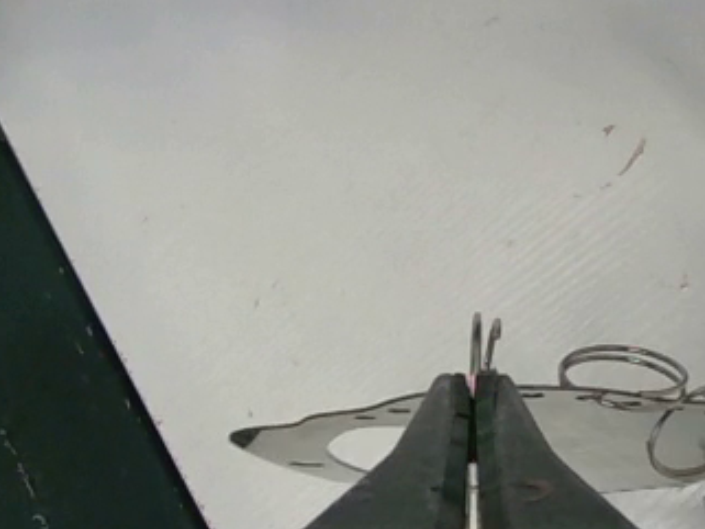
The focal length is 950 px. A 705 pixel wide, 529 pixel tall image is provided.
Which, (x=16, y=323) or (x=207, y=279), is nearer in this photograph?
(x=207, y=279)

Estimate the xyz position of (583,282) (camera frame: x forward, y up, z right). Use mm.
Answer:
(361, -7, 90)

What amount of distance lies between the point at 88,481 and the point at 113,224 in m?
0.12

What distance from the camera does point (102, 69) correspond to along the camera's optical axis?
0.52 m

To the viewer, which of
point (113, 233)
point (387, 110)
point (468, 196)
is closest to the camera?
point (468, 196)

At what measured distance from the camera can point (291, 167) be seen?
0.44m

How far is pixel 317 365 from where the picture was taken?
1.335 feet

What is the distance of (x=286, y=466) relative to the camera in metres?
0.40

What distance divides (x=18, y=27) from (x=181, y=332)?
22.6cm

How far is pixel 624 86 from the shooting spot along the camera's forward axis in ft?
1.24

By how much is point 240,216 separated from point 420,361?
0.12m

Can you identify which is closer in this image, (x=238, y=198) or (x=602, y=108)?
(x=602, y=108)

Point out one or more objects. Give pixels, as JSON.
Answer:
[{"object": "keyring", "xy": [624, 358]}]

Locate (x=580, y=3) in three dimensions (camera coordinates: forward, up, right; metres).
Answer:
(0.397, 0.112, 0.098)

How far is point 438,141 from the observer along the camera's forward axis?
0.41 m

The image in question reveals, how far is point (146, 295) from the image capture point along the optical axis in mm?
461

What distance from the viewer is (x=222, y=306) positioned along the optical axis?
1.440 feet

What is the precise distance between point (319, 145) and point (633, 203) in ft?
0.49
